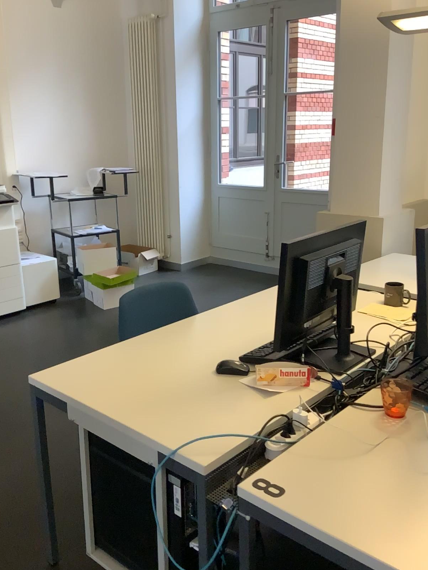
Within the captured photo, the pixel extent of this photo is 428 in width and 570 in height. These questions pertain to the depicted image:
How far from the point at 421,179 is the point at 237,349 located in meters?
2.82

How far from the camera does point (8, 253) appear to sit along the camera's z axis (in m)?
4.61

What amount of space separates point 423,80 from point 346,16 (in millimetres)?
1016

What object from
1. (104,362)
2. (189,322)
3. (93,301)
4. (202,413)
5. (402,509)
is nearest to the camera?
(402,509)

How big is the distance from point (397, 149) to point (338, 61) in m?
0.67

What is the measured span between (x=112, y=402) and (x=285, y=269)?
0.67 metres

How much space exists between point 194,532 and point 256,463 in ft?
0.86

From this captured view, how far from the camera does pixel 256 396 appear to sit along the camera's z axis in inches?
68.0

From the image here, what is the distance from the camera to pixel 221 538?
4.50 ft

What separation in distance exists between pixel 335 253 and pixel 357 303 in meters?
0.74

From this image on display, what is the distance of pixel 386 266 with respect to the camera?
3135 millimetres

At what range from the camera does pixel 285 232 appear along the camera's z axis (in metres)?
4.98

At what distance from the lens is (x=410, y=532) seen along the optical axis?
115 centimetres

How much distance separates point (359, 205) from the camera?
3.64 meters

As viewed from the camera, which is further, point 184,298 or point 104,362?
point 184,298

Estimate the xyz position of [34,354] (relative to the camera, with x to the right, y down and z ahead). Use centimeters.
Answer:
(-124, 48, 395)

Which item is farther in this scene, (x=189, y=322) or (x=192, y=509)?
(x=189, y=322)

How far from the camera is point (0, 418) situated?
3.06 metres

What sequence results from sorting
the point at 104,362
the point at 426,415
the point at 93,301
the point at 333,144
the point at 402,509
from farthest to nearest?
1. the point at 93,301
2. the point at 333,144
3. the point at 104,362
4. the point at 426,415
5. the point at 402,509

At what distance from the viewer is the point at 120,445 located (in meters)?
1.63

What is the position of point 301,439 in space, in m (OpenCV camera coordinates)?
(0.23, 0.40, 1.49)

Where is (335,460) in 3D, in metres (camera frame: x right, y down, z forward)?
(0.29, 0.43, 1.39)

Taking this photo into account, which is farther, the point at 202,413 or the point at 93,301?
the point at 93,301
